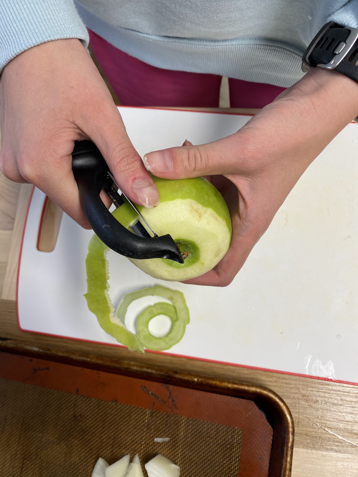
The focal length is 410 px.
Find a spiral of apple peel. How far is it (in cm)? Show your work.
Pixel: (144, 317)
Opposite edges: (86, 270), (178, 341)
Apparent size = √((178 − 86)² + (341 − 270)²) = 116 px
Physical size ≈ 10.5 cm
Distance from the camera = focal length × physical size ÷ apparent size = 410 × 10.5 ÷ 116 = 37.1 cm
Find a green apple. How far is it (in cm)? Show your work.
Pixel: (184, 226)
Opposite edges: (184, 279), (185, 179)
Apparent size = √((185 − 184)² + (279 − 179)²) = 100 px
Physical size ≈ 7.0 cm
Distance from the camera = focal length × physical size ÷ apparent size = 410 × 7.0 ÷ 100 = 28.7 cm
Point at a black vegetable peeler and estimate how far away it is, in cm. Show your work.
Pixel: (102, 218)
Opposite edges: (72, 153), (179, 263)
Apparent size = √((179 − 72)² + (263 − 153)²) = 153 px
Physical size ≈ 9.6 cm
Distance from the camera = focal length × physical size ÷ apparent size = 410 × 9.6 ÷ 153 = 25.7 cm
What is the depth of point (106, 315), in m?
0.361
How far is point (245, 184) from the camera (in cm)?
28.9
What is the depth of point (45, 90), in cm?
23.9
